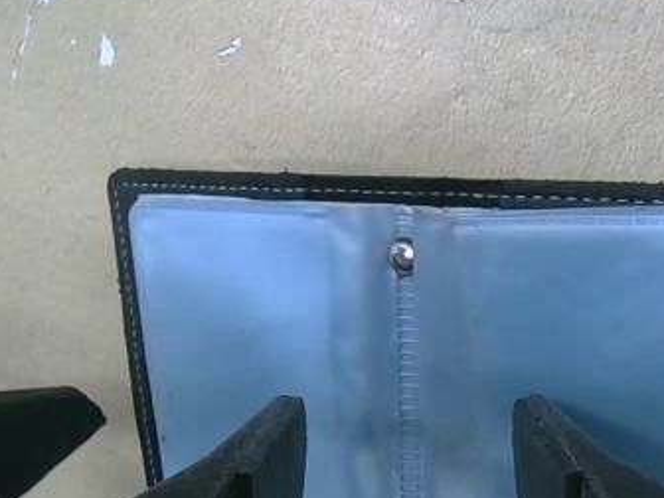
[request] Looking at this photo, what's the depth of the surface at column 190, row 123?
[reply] approximately 185 millimetres
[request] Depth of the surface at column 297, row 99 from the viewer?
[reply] approximately 168 millimetres
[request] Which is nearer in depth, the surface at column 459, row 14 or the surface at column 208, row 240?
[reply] the surface at column 459, row 14
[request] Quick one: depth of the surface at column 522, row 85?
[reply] approximately 142 millimetres
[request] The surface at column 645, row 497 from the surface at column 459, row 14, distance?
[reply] approximately 94 millimetres
